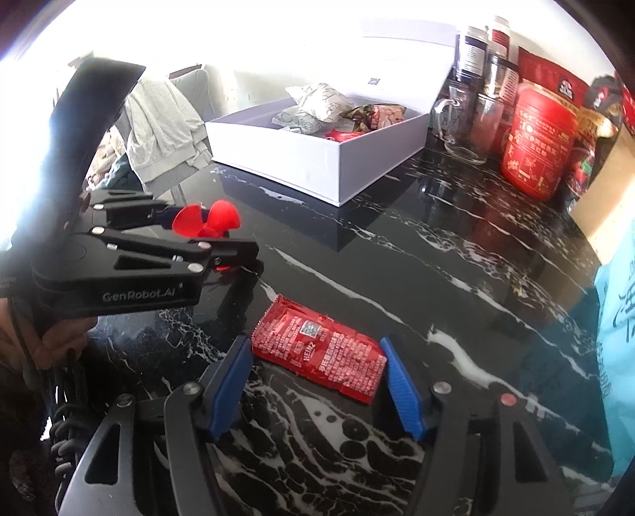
How much distance separates the camera from point (257, 178) in inches? Answer: 10.0 in.
Any idea how far point (248, 333) is from point (456, 302) in inches? Answer: 5.2 in.
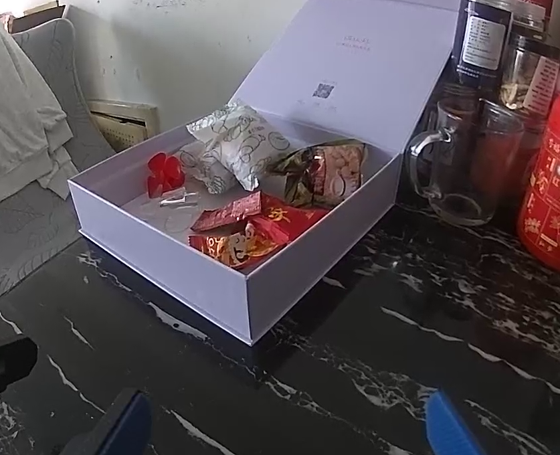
How much distance separates the camera from point (213, 363) in inches? Answer: 10.0 in.
Any idea how far point (142, 246) is from point (108, 6) in inches? Answer: 34.9 in.
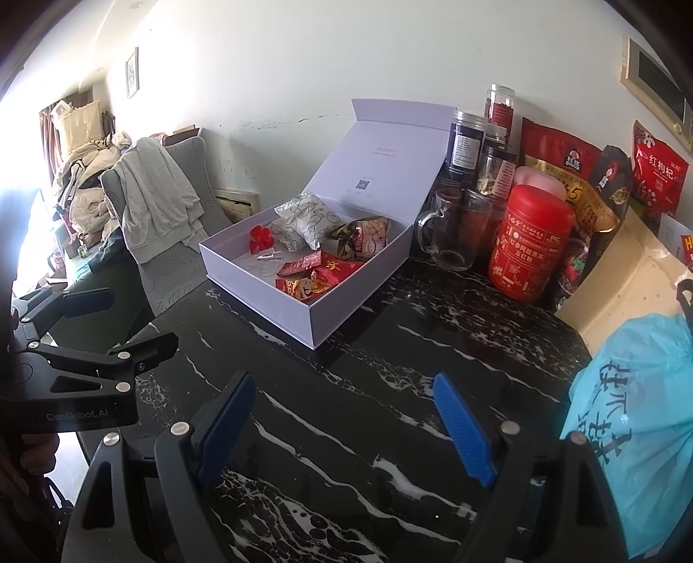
How much distance separates the camera from point (458, 208) in inches? Answer: 12.6 in.
Any idea how far point (458, 208) is from point (416, 296) in inches? Answer: 5.2 in.
